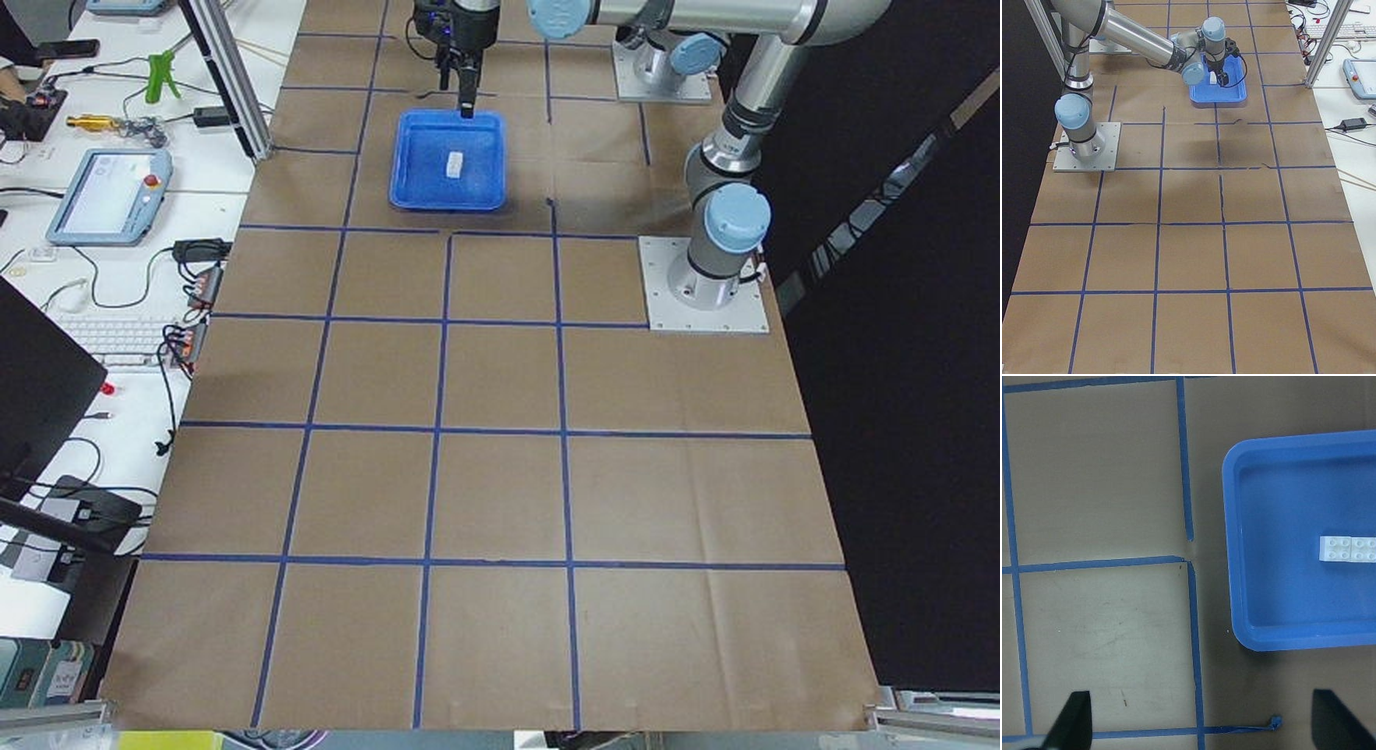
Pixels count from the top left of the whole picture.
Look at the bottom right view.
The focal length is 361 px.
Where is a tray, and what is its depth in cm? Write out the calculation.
Position in the image: (1298, 609)
Opposite edges: (1321, 434), (1335, 646)
Apparent size = √((1335 - 1321)² + (646 - 434)²) = 212 px
Actual size ≈ 26.6 cm
Depth = focal length × actual size / apparent size = 361 × 26.6 / 212 = 45.3 cm
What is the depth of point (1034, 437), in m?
0.486
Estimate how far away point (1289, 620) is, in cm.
49.0
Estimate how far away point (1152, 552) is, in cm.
49.1
